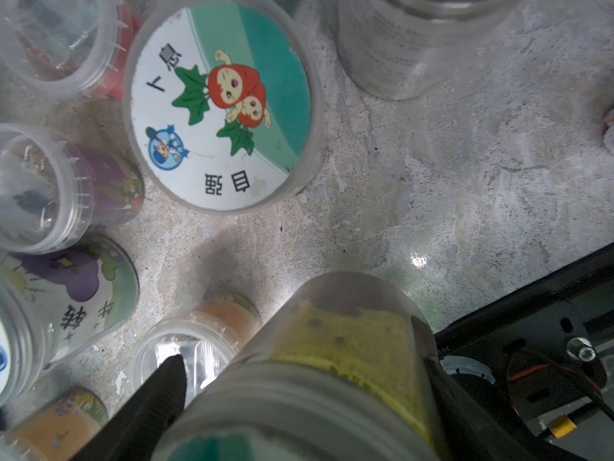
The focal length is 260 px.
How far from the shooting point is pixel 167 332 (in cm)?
14.8

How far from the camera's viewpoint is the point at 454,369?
0.622 feet

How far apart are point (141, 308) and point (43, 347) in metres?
0.069

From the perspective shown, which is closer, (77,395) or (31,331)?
(31,331)

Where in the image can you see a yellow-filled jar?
[345,331]

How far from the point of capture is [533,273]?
190 millimetres

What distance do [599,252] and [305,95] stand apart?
23.4cm

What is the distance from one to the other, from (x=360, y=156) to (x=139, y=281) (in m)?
0.201

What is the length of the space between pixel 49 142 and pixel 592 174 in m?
0.342

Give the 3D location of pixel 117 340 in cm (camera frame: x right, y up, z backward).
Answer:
(-16.4, -8.9, -22.3)

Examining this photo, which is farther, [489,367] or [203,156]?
[489,367]

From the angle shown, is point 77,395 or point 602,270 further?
point 77,395

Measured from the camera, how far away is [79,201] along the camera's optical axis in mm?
150

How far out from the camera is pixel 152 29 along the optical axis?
0.344 ft

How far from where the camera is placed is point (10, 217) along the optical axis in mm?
153

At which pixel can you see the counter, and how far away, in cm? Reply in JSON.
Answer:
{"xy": [448, 179], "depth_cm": 18.5}

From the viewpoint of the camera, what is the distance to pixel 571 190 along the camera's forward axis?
18.1cm

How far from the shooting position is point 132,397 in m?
0.074

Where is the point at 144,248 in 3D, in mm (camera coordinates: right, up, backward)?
(-131, -13, -209)
